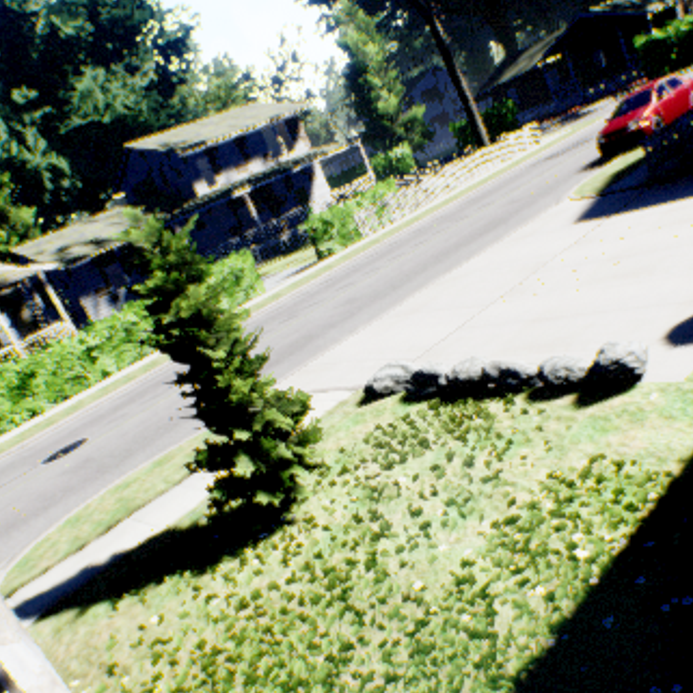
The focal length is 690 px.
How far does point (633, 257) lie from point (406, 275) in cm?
805

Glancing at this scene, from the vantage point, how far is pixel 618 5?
58176mm

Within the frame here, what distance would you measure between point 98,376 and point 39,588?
52.6 feet

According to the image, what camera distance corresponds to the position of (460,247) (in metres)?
19.5

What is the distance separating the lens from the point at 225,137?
4619 centimetres

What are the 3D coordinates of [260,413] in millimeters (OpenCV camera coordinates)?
(-934, 755, 7704)

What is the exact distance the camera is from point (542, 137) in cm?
4281

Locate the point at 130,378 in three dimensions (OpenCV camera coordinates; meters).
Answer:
(-6.64, 1.05, 21.89)

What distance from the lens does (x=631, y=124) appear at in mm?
22032

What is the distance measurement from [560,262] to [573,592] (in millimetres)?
9743

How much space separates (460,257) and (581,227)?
350cm

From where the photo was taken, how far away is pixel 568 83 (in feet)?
201

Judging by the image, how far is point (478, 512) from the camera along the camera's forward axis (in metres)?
6.27

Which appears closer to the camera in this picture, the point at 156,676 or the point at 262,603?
the point at 156,676

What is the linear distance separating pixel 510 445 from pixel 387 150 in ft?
231

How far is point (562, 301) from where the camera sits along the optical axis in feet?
36.3

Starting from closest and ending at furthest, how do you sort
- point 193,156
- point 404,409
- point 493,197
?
point 404,409, point 493,197, point 193,156

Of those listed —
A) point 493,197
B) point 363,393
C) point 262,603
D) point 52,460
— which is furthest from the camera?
point 493,197

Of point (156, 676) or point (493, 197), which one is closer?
point (156, 676)

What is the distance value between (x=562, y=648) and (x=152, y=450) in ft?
33.7

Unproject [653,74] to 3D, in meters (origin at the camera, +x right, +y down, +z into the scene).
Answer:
(21.81, -19.15, 48.79)

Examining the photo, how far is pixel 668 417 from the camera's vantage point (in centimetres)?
638

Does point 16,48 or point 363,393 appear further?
point 16,48
